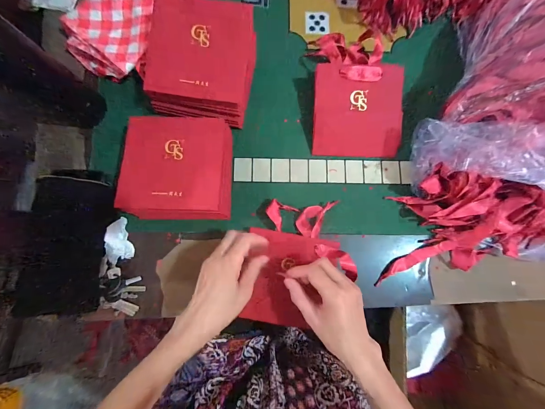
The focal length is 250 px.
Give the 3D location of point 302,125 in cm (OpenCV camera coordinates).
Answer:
(5.1, -13.3, 41.7)

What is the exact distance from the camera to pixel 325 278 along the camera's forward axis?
12.05 inches

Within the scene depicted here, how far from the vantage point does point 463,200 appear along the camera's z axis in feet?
1.188

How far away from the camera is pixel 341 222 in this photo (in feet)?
1.347

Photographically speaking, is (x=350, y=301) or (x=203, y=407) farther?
(x=203, y=407)

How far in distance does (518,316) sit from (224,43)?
87.1 centimetres

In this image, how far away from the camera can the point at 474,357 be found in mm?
686

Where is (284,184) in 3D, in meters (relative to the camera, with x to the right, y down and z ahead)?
(0.020, -0.032, 0.410)

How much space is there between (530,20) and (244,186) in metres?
0.459

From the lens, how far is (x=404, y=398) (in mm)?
308

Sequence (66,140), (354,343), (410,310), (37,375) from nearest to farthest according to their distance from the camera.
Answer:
(354,343)
(66,140)
(410,310)
(37,375)

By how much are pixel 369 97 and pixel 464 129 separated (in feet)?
0.458

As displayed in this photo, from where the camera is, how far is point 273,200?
0.386 m

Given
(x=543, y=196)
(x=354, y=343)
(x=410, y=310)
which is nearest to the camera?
(x=354, y=343)

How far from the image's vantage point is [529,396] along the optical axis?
21.93 inches

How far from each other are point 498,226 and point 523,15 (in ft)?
0.971

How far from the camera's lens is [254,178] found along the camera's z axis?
1.341 ft

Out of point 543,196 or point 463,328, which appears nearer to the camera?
point 543,196

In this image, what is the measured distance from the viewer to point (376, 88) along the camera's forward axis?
39.4 cm

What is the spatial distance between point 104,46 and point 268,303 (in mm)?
475

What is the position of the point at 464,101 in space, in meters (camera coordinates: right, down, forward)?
(0.269, -0.145, 0.347)

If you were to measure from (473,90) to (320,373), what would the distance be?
50.2cm
